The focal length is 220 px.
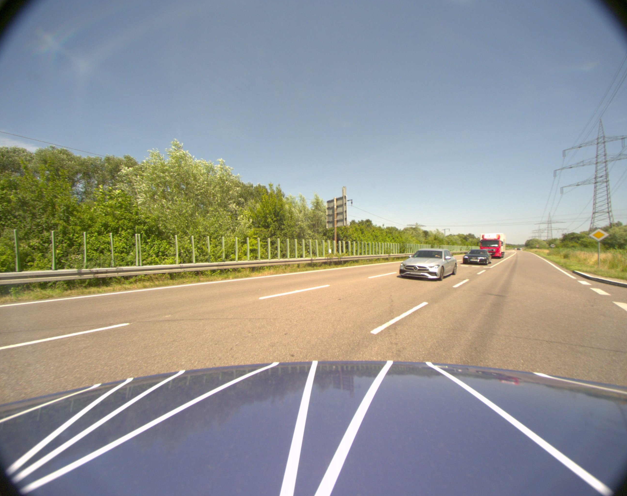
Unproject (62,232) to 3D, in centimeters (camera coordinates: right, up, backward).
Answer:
(-944, 59, -843)

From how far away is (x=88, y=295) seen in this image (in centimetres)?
699

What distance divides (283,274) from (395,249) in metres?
17.0

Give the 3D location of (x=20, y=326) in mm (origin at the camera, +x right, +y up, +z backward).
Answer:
(-5861, -1571, -4467)

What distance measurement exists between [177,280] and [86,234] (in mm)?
3922

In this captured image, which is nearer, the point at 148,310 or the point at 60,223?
the point at 148,310

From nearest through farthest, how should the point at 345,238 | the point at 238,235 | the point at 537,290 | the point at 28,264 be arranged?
1. the point at 28,264
2. the point at 537,290
3. the point at 238,235
4. the point at 345,238

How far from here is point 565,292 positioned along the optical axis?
8204 mm

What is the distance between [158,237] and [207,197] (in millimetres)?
3421

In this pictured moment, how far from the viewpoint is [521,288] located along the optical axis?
29.6 feet

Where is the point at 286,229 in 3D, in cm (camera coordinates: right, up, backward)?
(-206, 138, -1674)

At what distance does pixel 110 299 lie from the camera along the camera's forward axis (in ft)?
22.2

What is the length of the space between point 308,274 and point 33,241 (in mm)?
10899

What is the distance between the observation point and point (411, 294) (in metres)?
7.54

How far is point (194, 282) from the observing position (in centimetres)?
944

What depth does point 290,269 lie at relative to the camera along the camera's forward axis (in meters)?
14.0

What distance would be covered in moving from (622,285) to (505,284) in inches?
180

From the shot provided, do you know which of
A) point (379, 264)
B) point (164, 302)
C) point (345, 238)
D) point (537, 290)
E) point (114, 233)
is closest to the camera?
point (164, 302)

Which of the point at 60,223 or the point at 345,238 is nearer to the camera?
the point at 60,223

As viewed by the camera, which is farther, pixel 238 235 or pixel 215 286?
pixel 238 235

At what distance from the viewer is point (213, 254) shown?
1027 centimetres

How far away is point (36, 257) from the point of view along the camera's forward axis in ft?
25.6

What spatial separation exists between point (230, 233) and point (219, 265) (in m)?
5.75
